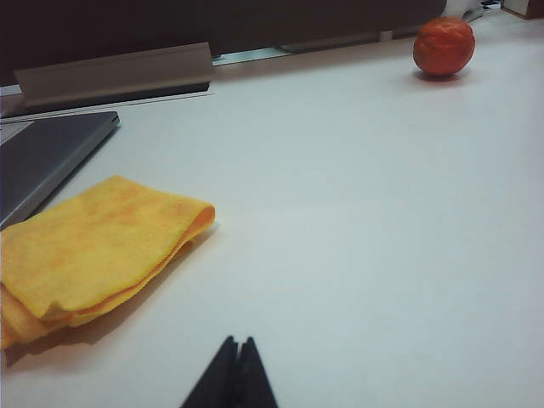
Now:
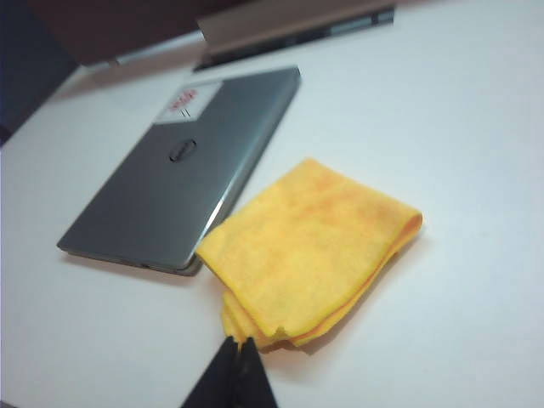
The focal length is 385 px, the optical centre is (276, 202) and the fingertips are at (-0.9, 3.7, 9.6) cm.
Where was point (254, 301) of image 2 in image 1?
[29, 290]
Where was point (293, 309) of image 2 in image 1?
[75, 293]
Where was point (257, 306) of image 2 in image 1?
[31, 293]
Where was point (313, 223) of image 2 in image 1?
[112, 226]
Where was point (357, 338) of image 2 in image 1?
[144, 322]
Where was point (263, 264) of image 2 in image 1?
[46, 259]
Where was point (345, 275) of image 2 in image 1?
[138, 263]
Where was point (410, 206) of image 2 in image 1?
[206, 202]
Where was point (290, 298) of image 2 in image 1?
[73, 285]
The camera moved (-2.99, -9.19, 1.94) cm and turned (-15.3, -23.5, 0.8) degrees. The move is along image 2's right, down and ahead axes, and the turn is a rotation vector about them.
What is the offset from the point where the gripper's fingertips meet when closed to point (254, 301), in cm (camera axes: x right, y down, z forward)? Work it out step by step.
Same point in image 1: (29, 290)
Lens distortion: small
Without the rotation = (29, 290) rotated by (15.3, 23.5, -0.8) degrees = (218, 181)
Disparity in y = 181 - 301 = -120 px
Pixels from centre = 181 - 202 = -21 px
Depth = (focal length × move down - pixels from centre × move ahead) / disparity = (385 × (-9.19) - (-21) × 1.94) / (-120) = (-3538.15 - (-40.74)) / (-120) = -3497.41 / (-120) = 29.1 cm
Right of the camera = (x - centre x) × depth / focal length = (254 - 276) × 29.1 / 385 = -1.7 cm
Down from the camera = (y - centre y) × depth / focal length = (301 - 202) × 29.1 / 385 = 7.5 cm
From the fingertips = (right, down, depth) - fingertips = (-1.7, 7.5, 29.1) - (-0.9, 3.7, 9.6) = (-0.8, 3.8, 19.5) cm
Between the fingers? no
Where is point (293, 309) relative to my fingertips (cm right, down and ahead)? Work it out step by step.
Same point in image 1: (75, 293)
Lens distortion: small
Without the rotation = (75, 293) rotated by (15.3, 23.5, -0.8) degrees = (252, 184)
Disparity in y = 184 - 309 = -125 px
Pixels from centre = 184 - 202 = -18 px
Depth = (focal length × move down - pixels from centre × move ahead) / disparity = (385 × (-9.19) - (-18) × 1.94) / (-125) = (-3538.15 - (-34.92)) / (-125) = -3503.23 / (-125) = 28.0 cm
Right of the camera = (x - centre x) × depth / focal length = (293 - 276) × 28.0 / 385 = 1.2 cm
Down from the camera = (y - centre y) × depth / focal length = (309 - 202) × 28.0 / 385 = 7.8 cm
From the fingertips = (right, down, depth) - fingertips = (1.2, 7.8, 28.0) - (-0.9, 3.7, 9.6) = (2.1, 4.1, 18.4) cm
Between the fingers? no
